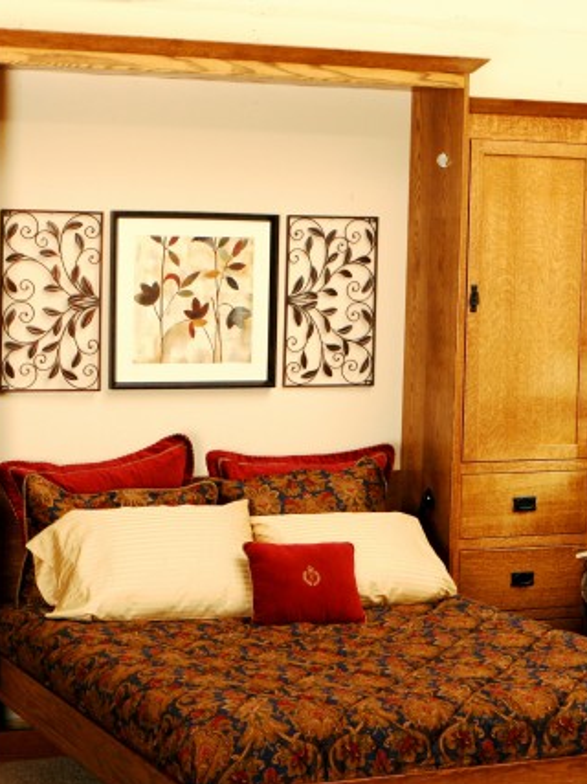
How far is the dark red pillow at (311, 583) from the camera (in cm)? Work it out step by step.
Opposite edges: (250, 584), (358, 584)
True span ≈ 31.1 cm
Span in the image = 358 - 250 = 108 px
Focal length ≈ 1800 px
Depth = focal length * true span / span in the image = 1800 * 31.1 / 108 = 518.3 cm
